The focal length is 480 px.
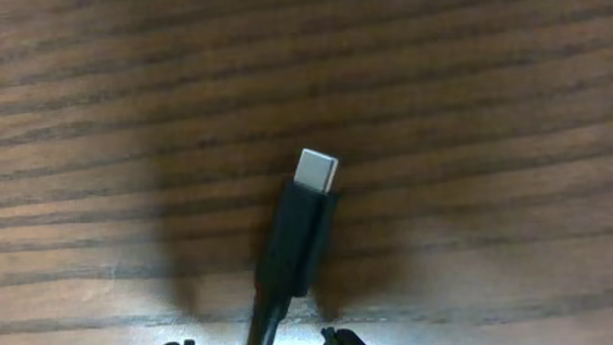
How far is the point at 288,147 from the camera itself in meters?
0.102

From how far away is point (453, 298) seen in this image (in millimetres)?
106

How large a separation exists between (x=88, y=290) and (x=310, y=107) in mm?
65

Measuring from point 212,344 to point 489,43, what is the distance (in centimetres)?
8.5

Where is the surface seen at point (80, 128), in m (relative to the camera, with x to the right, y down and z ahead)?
(-0.049, -0.010, 0.100)

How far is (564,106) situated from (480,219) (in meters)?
0.027

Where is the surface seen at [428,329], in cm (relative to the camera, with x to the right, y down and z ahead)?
(2.6, 3.4, 10.7)

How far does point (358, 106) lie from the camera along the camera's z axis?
101 mm

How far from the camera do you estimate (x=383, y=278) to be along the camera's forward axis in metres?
0.105

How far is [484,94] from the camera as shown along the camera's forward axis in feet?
0.331

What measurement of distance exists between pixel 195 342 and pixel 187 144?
4.5 cm

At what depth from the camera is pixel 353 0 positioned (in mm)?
98

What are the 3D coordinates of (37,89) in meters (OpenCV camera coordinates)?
(-0.058, -0.018, 0.099)

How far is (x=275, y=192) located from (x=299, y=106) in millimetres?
19

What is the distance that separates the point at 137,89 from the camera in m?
0.100

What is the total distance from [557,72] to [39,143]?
10.7 centimetres

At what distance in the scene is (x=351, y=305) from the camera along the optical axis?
10.6 centimetres

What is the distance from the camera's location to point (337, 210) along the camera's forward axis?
0.339 ft
